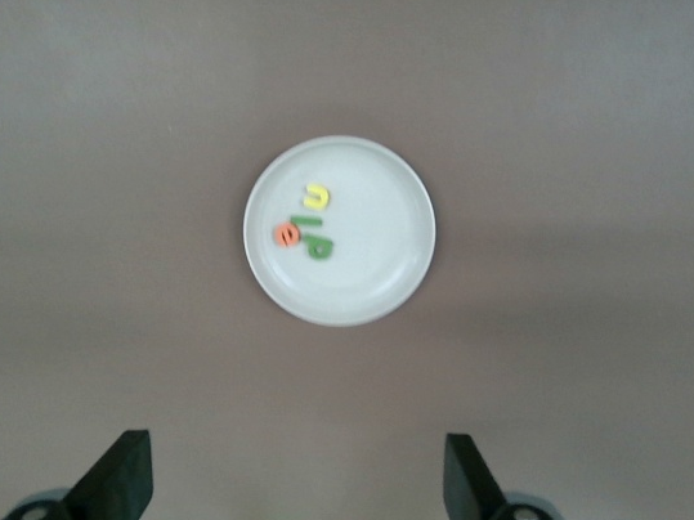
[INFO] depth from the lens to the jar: Jar not visible.
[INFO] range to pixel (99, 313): 56.0 cm.
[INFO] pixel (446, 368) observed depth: 58.4 cm.
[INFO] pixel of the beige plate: (339, 231)
